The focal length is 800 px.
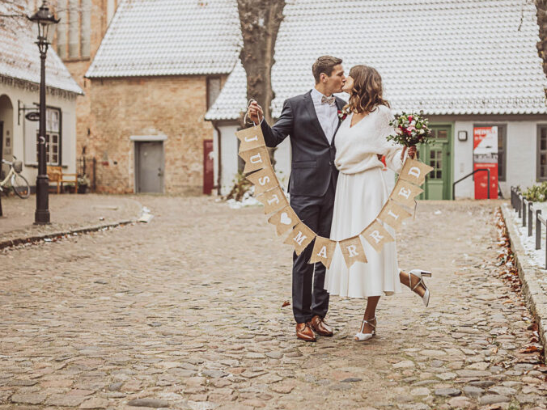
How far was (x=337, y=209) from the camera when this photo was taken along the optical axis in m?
6.10

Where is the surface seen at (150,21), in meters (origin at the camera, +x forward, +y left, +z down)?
(37.10, 5.56, -8.36)

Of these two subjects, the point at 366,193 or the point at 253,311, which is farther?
the point at 253,311

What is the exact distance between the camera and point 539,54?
21.3 m

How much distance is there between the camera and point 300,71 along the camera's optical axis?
30.3m

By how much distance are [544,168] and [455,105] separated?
3.66 m

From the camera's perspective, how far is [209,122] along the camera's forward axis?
34.2 m

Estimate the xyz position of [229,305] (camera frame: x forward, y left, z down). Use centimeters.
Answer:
(767, 42, 95)

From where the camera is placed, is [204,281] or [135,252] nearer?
[204,281]

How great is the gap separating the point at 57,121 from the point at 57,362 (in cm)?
2639

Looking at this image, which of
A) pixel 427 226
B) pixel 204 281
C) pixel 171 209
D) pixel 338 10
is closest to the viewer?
pixel 204 281

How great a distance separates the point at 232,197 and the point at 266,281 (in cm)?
1588

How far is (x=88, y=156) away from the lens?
37.1 m

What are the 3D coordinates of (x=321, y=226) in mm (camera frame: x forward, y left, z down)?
(6182, -372, 169)

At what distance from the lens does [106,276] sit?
383 inches

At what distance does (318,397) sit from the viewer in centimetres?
465

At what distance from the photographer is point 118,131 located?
35752 millimetres

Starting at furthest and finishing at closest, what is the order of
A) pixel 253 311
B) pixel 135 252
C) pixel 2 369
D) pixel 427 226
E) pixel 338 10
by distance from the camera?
pixel 338 10
pixel 427 226
pixel 135 252
pixel 253 311
pixel 2 369

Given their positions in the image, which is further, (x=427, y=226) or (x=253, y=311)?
(x=427, y=226)

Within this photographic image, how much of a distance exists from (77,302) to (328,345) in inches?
118

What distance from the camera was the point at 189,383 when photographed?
495 centimetres

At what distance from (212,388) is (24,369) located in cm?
131

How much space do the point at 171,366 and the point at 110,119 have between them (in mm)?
31666
